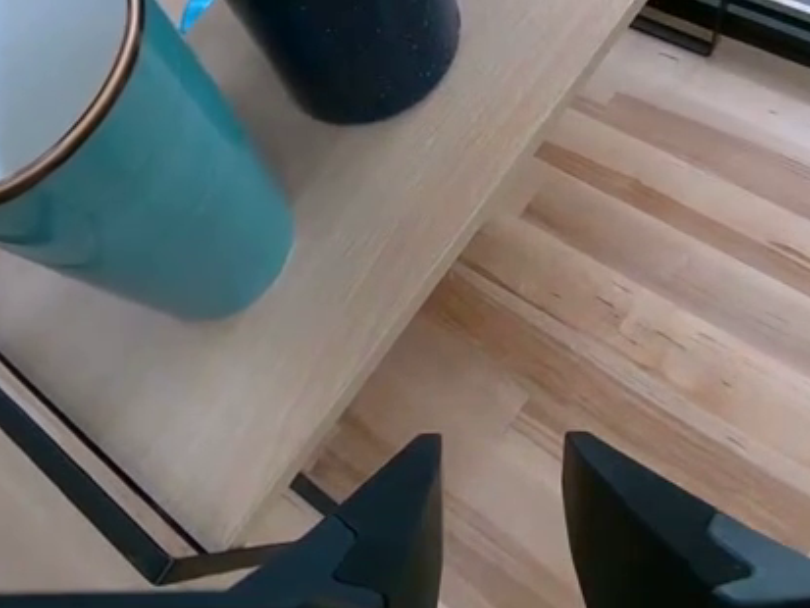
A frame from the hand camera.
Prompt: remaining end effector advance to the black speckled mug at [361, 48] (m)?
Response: 0.170 m.

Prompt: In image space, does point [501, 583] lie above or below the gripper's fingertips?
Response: Below.

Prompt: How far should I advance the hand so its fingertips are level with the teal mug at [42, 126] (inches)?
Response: 3.3 in.

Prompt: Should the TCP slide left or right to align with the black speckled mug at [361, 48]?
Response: Left.

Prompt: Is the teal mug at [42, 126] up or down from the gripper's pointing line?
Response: Up.

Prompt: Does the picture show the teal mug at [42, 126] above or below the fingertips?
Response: Above.

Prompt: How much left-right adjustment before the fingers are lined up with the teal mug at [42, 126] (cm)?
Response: 12.1 cm left.

